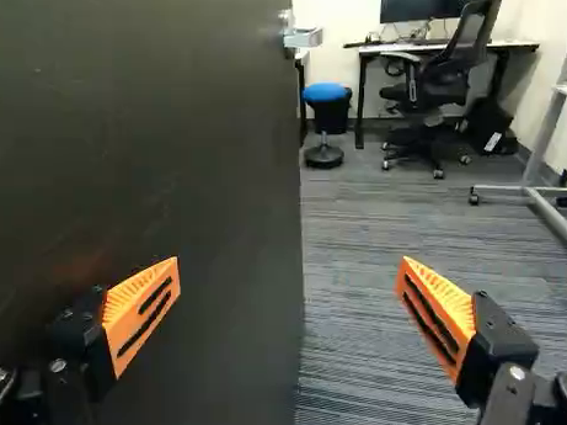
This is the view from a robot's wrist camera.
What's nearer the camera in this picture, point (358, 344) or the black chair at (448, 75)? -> point (358, 344)
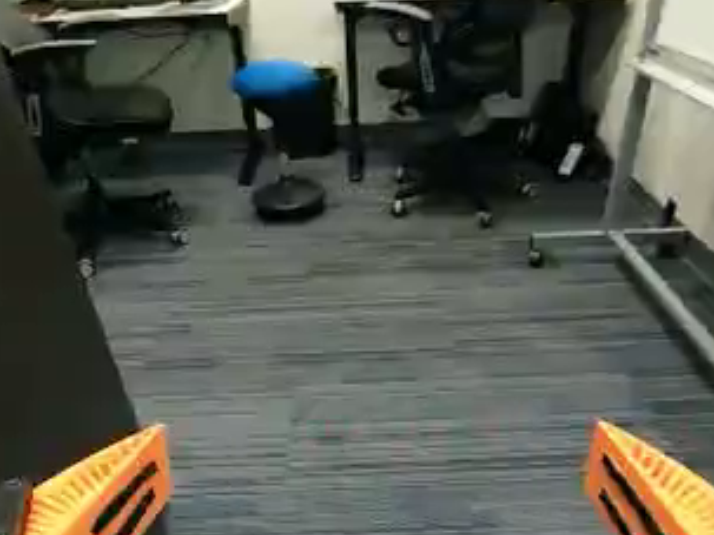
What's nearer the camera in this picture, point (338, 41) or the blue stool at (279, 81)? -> blue stool at (279, 81)
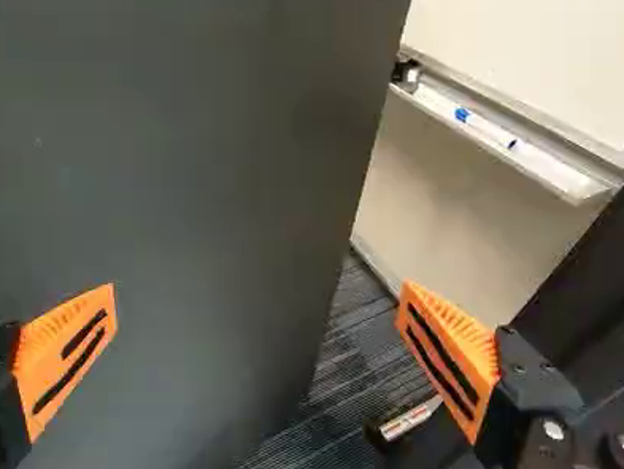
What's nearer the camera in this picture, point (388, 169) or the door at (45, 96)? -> door at (45, 96)
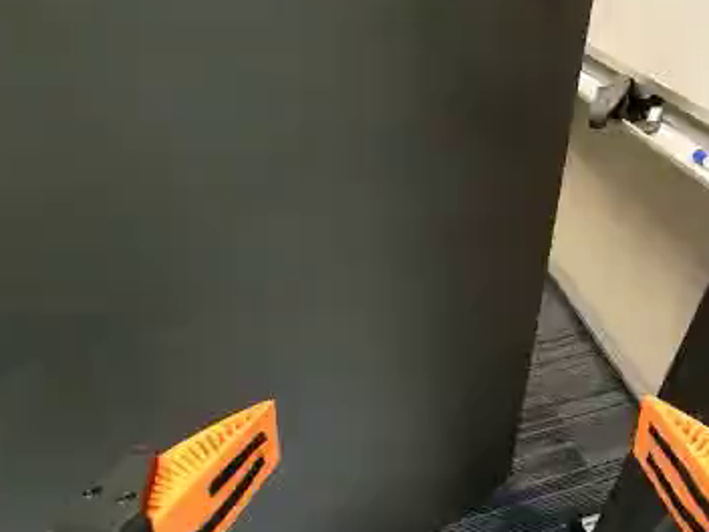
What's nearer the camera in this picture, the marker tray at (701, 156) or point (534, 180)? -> point (534, 180)
